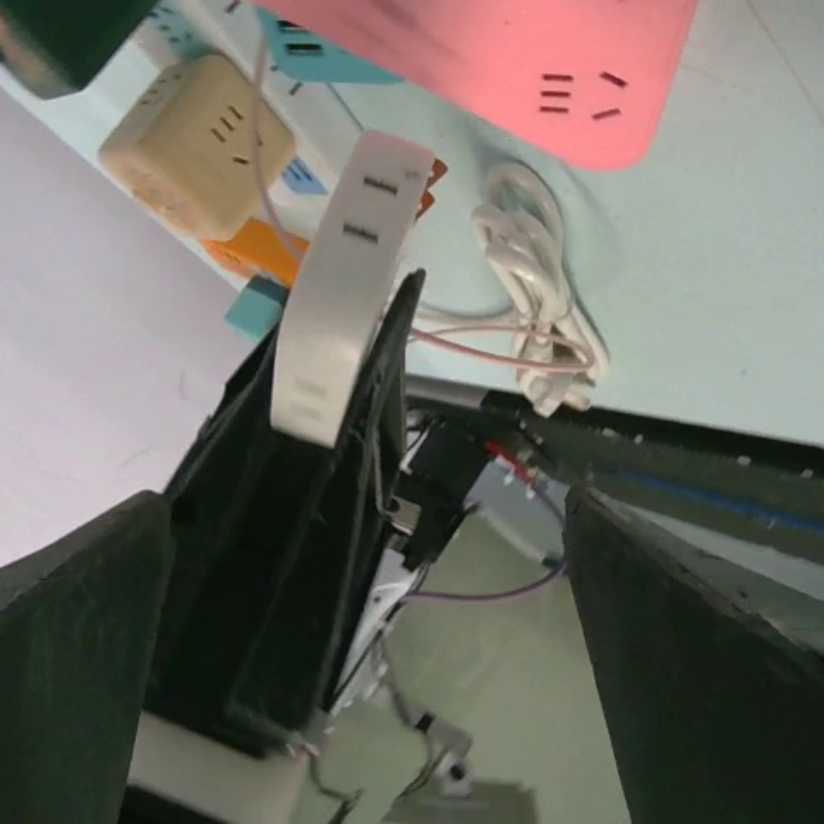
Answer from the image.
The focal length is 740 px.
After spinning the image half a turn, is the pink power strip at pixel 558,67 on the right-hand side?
no
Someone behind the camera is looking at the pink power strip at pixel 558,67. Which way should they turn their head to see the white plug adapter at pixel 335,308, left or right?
left
